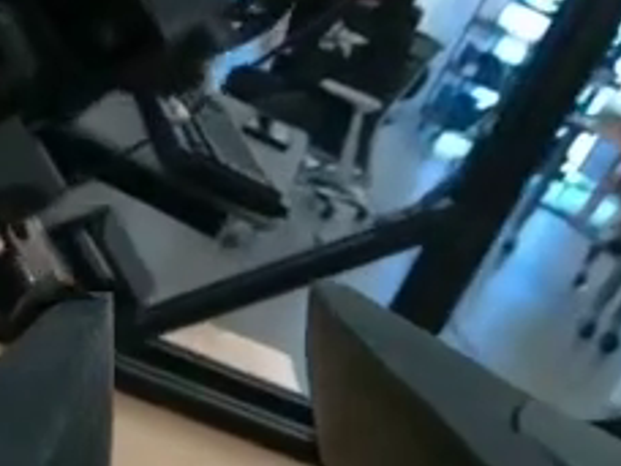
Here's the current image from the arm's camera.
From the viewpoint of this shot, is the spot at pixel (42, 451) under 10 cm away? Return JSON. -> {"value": true}
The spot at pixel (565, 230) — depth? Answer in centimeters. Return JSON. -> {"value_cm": 530.8}
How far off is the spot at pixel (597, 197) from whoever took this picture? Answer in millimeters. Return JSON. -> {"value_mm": 5104}
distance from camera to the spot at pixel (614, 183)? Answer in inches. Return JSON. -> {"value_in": 199.6}
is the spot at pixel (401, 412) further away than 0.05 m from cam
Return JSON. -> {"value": true}
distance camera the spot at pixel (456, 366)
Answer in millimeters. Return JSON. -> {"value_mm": 87}
